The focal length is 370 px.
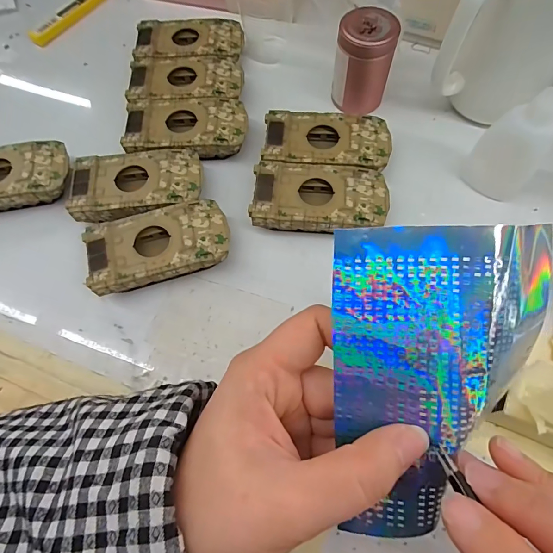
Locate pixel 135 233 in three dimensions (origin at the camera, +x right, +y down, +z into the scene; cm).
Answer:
(-9.9, -3.1, 26.0)

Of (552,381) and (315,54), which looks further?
(315,54)

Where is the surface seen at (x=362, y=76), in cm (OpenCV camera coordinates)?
(6.9, -16.1, 29.7)

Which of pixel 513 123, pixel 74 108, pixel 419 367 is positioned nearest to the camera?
pixel 419 367

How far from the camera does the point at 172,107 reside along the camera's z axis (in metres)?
0.305

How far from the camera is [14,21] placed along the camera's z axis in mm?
391

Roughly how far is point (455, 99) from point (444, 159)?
0.062m

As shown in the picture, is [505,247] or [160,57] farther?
[160,57]

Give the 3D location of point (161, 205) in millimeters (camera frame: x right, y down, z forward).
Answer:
(-83, -51, 269)

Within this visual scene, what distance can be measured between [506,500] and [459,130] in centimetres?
28.6

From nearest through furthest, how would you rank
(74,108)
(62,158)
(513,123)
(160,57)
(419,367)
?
(419,367)
(513,123)
(62,158)
(160,57)
(74,108)

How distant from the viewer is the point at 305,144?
0.933ft

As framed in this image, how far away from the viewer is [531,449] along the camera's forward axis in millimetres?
219

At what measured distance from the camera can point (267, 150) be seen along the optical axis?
0.280 m

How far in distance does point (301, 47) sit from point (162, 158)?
0.653ft

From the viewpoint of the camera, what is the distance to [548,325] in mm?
247

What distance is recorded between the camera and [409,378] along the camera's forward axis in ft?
0.471

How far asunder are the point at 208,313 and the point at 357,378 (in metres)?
0.137

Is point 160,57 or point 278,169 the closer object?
point 278,169

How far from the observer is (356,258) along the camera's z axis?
14.7cm

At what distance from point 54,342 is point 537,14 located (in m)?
0.383

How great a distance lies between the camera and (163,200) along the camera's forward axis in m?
0.269

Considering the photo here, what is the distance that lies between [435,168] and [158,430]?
277 mm
